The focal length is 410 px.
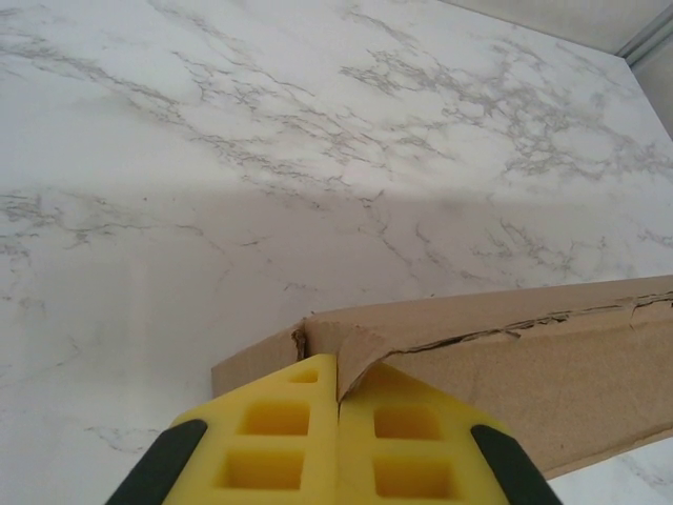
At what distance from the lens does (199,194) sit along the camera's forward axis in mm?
291

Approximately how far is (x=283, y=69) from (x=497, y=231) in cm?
25.0

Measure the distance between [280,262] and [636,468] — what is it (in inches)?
13.06

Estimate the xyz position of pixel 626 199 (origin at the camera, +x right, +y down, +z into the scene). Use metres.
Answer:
(0.358, -0.063, 0.501)

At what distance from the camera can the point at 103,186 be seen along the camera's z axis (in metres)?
0.267

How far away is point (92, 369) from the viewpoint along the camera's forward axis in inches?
8.75

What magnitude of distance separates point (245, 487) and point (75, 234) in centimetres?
24.1

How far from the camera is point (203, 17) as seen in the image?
365 mm

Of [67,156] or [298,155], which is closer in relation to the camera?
[67,156]

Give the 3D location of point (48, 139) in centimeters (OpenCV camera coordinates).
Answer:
(-18.8, -7.3, 26.7)

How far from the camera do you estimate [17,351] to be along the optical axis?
214 mm

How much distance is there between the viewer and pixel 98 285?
24.1 centimetres

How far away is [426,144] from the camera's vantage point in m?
0.404

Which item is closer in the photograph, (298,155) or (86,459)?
(86,459)

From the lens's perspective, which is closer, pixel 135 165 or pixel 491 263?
pixel 135 165

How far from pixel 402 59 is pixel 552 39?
1.065ft

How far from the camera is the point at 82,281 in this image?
0.239 m
